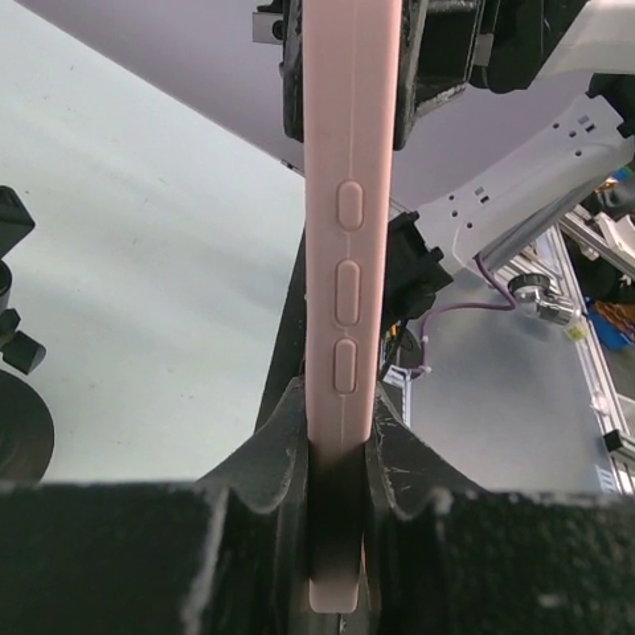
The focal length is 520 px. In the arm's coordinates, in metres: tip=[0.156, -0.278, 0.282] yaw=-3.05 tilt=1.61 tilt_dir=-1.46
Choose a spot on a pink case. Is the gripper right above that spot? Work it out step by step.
Pink case: at (349, 36)
Going straight down, the gripper lands at: (109, 598)
Gap right in the picture: about -0.049 m (measured parallel to the ground, though from here the point appears right of the landing spot)
Gap up in the picture: about -0.014 m (measured parallel to the ground, though from here the point appears above the landing spot)
Picture right, in the arm's axes = (cos(yaw), sin(yaw)) = (cos(-3.05), sin(-3.05)) = (-0.996, -0.091)
Picture up, in the arm's axes = (-sin(yaw), cos(yaw)) = (0.091, -0.996)
Move = gap right * picture right + gap up * picture up = -0.049 * (-0.996, -0.091) + (-0.014) * (0.091, -0.996) = (0.048, 0.018) m
Goal = tip + move = (0.156, -0.278) + (0.048, 0.018) = (0.204, -0.260) m
Length of the move = sqrt(0.048^2 + 0.018^2) = 0.051 m
Lined up (within 0.02 m)? 0.051 >= 0.02, so no
